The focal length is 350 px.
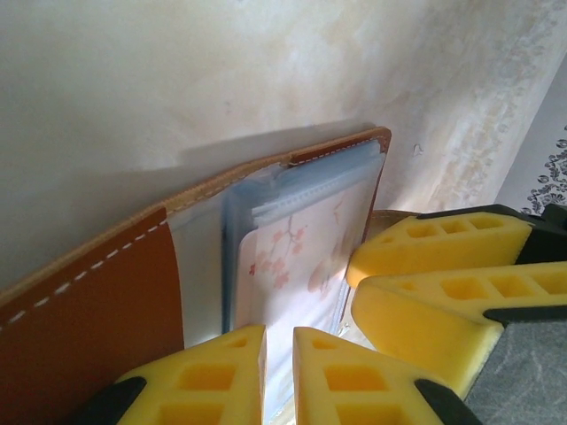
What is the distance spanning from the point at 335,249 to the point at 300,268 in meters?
0.021

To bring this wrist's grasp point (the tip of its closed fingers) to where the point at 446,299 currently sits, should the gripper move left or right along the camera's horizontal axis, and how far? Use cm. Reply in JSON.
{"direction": "right", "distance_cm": 4.4}

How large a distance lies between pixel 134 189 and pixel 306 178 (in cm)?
4.3

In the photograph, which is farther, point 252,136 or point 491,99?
point 491,99

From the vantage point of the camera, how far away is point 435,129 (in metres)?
0.187

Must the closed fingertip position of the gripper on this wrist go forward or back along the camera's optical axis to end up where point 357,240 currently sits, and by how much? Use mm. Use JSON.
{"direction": "forward", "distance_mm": 40}

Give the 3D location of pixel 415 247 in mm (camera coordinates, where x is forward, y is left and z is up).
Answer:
(124, -49, -11)

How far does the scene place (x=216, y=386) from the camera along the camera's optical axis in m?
0.073

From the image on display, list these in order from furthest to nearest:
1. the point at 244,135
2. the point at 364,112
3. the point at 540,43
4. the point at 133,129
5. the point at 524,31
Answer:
1. the point at 540,43
2. the point at 524,31
3. the point at 364,112
4. the point at 244,135
5. the point at 133,129

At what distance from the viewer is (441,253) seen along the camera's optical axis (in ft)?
0.406

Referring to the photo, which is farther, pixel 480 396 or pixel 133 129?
pixel 480 396

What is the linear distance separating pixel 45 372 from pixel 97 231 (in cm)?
2.5

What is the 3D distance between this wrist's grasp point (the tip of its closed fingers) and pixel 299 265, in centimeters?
2.2

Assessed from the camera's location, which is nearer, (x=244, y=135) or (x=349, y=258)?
(x=244, y=135)

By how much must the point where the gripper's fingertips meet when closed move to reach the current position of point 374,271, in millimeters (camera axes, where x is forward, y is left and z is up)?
(35, -35, 14)

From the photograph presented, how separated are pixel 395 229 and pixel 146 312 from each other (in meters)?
0.100

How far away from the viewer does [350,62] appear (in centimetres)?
10.3

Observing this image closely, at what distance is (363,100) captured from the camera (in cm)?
11.8

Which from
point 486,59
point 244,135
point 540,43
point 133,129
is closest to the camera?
point 133,129

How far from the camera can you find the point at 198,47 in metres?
0.065

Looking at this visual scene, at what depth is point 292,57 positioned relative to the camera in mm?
84

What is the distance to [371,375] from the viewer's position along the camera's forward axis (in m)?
0.070

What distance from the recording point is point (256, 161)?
89mm

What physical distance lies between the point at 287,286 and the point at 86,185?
0.059m

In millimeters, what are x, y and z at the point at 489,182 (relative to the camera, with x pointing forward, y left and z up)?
(417, -256, 39)

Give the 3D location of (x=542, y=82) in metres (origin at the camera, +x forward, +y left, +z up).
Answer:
(0.400, -0.307, 0.154)

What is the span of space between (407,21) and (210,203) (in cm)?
9.5
